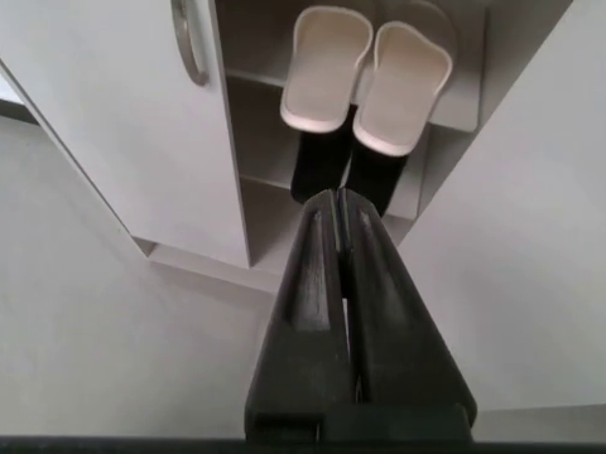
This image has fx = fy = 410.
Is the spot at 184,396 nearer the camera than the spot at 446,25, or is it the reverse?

It's the spot at 446,25.

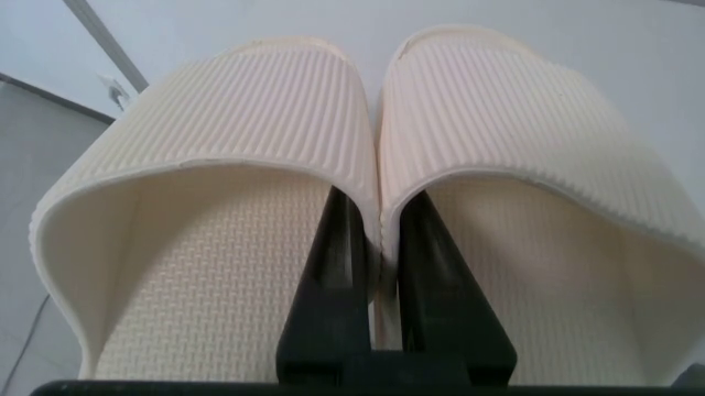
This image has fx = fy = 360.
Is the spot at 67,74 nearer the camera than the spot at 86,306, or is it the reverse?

It's the spot at 86,306.

